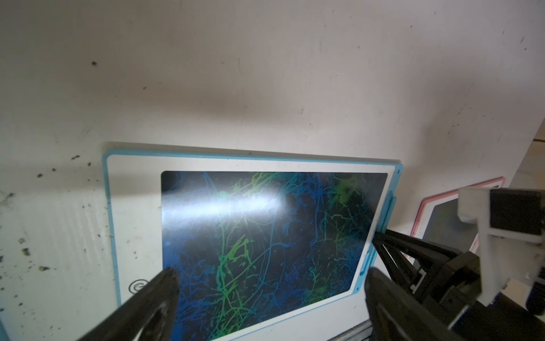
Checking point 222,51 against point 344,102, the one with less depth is point 222,51.
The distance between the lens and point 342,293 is 27cm.
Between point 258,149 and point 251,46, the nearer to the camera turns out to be point 251,46.
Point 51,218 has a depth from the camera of 11cm.
